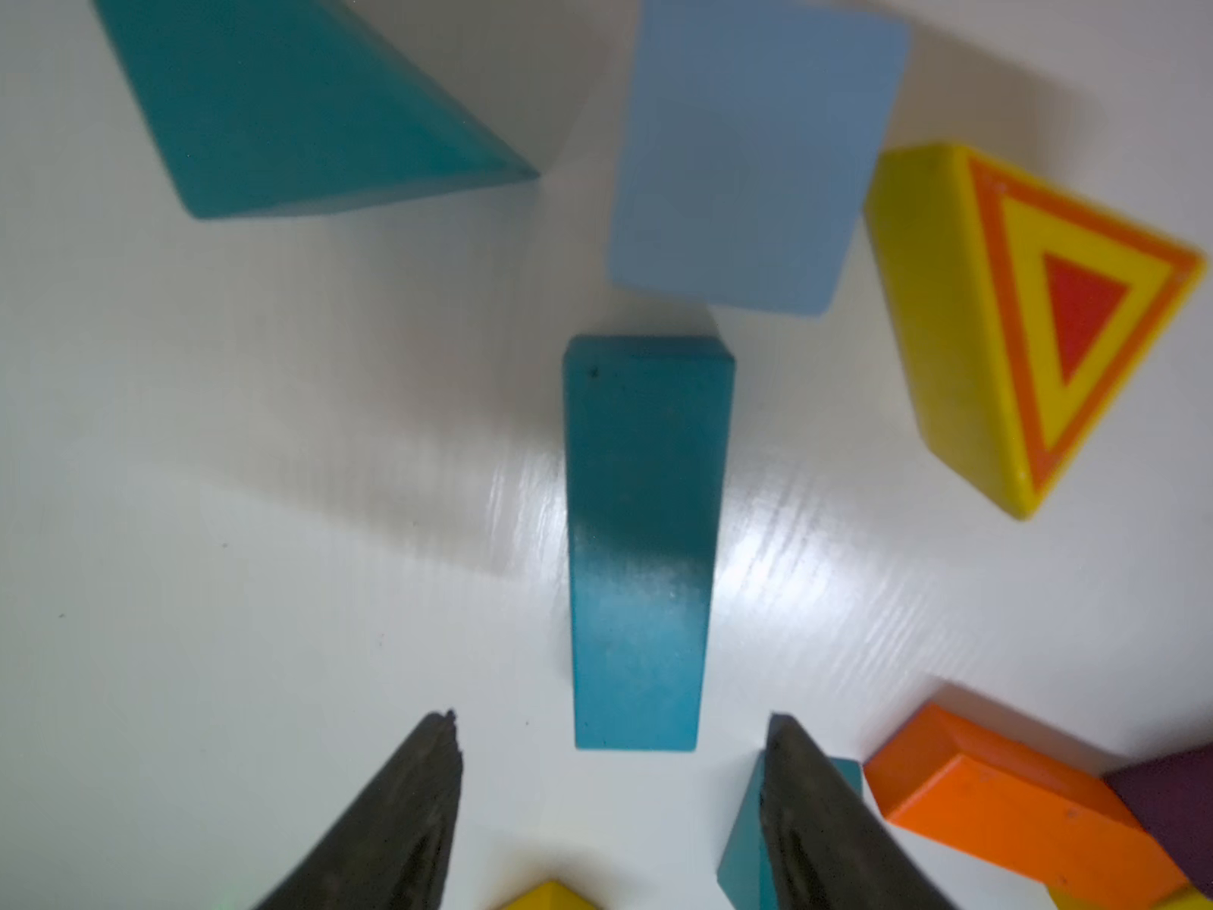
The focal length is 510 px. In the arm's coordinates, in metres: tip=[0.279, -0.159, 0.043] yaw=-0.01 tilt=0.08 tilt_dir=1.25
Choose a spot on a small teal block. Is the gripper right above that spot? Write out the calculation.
Small teal block: at (650, 390)
Going straight down, the gripper lands at: (610, 674)
Gap right in the image ≈ 0.006 m
Gap up in the image ≈ 0.060 m
Image right, in the arm's axes = (cos(yaw), sin(yaw)) = (cos(-0.01), sin(-0.01)) = (1.000, -0.010)
Image up, in the arm's axes = (-sin(yaw), cos(yaw)) = (0.010, 1.000)
Move = gap right × image right + gap up × image up = 0.006 × (1.000, -0.010) + 0.060 × (0.010, 1.000) = (0.007, 0.060) m
New position = tip + move = (0.279, -0.159) + (0.007, 0.060) = (0.286, -0.099) m
Length of the move = √(0.007² + 0.060²) = 0.060 m
Lined up (within 0.02 m)? 0.060 ≥ 0.02, so no
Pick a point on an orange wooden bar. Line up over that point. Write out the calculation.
Orange wooden bar: at (963, 785)
Going straight down, the gripper lands at: (610, 674)
Gap right in the image ≈ 0.085 m
Gap up in the image ≈ -0.034 m
Image right, in the arm's axes = (cos(yaw), sin(yaw)) = (cos(-0.01), sin(-0.01)) = (1.000, -0.010)
Image up, in the arm's axes = (-sin(yaw), cos(yaw)) = (0.010, 1.000)
Move = gap right × image right + gap up × image up = 0.085 × (1.000, -0.010) + (-0.034) × (0.010, 1.000) = (0.085, -0.035) m
New position = tip + move = (0.279, -0.159) + (0.085, -0.035) = (0.364, -0.194) m
Length of the move = √(0.085² + (-0.035)²) = 0.092 m
Lined up before moving (within 0.02 m)? 0.092 ≥ 0.02, so no
